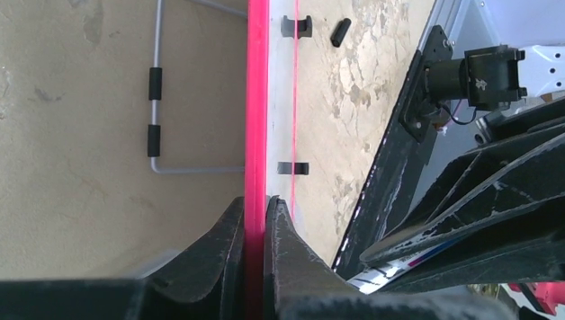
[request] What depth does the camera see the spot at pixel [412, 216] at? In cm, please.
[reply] Roughly 20.2 centimeters
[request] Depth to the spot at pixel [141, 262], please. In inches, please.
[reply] Roughly 12.6 inches
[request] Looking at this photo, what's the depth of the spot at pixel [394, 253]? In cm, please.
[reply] Roughly 18.1 centimeters
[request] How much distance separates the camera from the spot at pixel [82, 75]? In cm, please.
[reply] Roughly 28.0 centimeters
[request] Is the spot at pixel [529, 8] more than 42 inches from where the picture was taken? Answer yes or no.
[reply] No
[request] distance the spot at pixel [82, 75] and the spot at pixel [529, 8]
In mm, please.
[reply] Roughly 847 millimeters
